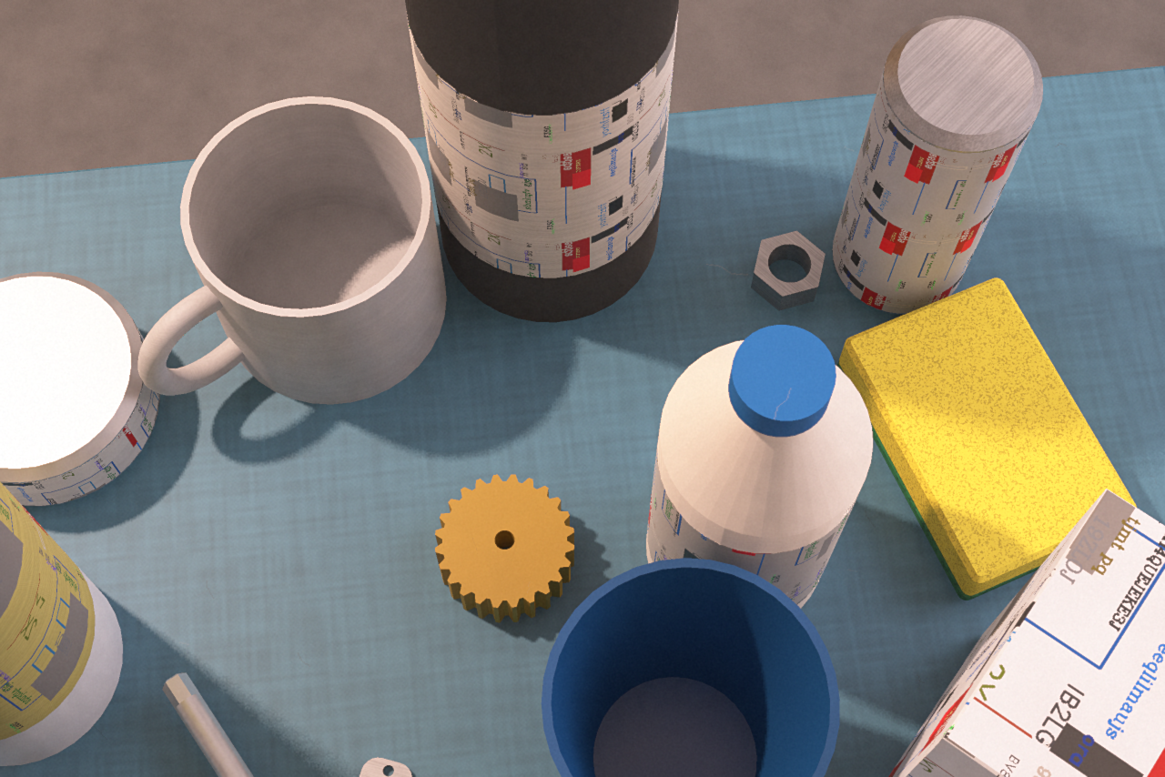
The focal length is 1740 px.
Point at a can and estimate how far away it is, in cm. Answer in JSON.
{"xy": [934, 160], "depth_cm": 57.8}
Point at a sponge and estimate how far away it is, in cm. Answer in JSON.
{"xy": [978, 434], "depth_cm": 64.3}
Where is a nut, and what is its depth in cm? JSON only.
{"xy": [793, 252], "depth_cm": 69.3}
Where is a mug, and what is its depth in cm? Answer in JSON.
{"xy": [307, 244], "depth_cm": 69.7}
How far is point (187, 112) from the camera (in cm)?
151.2
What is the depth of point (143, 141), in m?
1.50
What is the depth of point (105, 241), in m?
0.70
